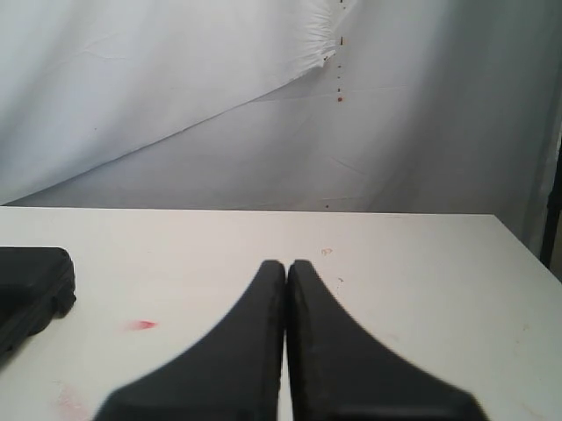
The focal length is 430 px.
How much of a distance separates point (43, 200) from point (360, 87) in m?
0.769

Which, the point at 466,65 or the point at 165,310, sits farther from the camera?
the point at 466,65

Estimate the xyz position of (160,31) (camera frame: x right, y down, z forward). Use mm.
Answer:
(-241, -327, 878)

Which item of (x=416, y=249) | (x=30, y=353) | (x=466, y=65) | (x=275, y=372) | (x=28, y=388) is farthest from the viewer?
(x=466, y=65)

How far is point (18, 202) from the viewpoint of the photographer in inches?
40.05

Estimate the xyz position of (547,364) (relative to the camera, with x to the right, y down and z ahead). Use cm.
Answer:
(25.1, 16.1, 40.9)

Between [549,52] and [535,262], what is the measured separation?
1.705 ft

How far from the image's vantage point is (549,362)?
1.346ft

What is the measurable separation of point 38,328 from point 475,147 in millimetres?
874

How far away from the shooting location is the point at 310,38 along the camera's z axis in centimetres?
84.9

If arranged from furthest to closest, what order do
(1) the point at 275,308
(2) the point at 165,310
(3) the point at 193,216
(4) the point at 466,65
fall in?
1. (4) the point at 466,65
2. (3) the point at 193,216
3. (2) the point at 165,310
4. (1) the point at 275,308

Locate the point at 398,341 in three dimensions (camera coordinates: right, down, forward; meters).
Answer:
(0.118, 0.149, 0.435)

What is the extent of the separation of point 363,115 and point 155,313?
0.635 meters

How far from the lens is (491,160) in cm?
95.9

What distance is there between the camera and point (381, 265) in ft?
1.857

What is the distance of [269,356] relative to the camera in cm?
6.9

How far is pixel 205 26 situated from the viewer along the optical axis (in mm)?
874

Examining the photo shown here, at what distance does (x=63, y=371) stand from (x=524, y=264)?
549 millimetres

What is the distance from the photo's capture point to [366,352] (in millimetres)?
71

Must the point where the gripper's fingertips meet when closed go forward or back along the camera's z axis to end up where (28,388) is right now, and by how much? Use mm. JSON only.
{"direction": "forward", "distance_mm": 258}

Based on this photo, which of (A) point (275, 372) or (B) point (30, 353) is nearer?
(A) point (275, 372)

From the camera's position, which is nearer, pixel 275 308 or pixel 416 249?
pixel 275 308

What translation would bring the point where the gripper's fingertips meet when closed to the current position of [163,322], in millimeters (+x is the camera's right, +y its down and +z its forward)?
(-124, 103, 340)

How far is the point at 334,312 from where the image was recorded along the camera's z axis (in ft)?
0.285

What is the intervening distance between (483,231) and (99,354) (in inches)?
21.50

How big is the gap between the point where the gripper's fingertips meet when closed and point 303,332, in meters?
0.042

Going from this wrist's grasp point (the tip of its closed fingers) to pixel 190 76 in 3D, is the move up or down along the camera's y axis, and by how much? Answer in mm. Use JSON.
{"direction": "up", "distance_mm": 278}
